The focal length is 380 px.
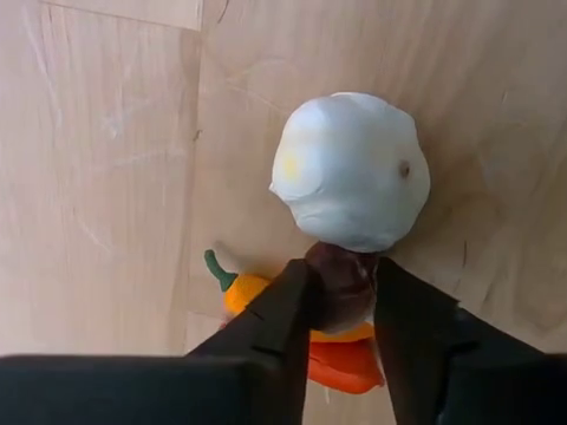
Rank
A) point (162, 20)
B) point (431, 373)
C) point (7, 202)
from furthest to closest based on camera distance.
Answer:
point (7, 202)
point (162, 20)
point (431, 373)

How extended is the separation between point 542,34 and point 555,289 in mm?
69

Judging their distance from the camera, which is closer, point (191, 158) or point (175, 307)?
point (191, 158)

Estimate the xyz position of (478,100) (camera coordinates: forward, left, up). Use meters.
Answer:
(0.091, -0.048, 0.027)

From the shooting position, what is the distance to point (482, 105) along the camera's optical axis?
0.298ft

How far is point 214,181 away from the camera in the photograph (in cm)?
11.5

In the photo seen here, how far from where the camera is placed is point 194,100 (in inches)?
4.20

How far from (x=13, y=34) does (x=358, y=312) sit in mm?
122

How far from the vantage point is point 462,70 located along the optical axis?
0.09m

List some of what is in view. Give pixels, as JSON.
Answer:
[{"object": "orange pepper", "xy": [243, 292]}]

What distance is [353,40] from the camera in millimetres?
92

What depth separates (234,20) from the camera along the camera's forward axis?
0.10 m

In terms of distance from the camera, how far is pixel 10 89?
0.386 feet

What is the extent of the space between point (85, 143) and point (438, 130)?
102 mm

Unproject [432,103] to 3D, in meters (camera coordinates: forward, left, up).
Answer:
(0.093, -0.037, 0.027)

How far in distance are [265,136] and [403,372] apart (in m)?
0.07

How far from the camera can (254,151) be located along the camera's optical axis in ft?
0.36

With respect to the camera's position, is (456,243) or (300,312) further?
(456,243)
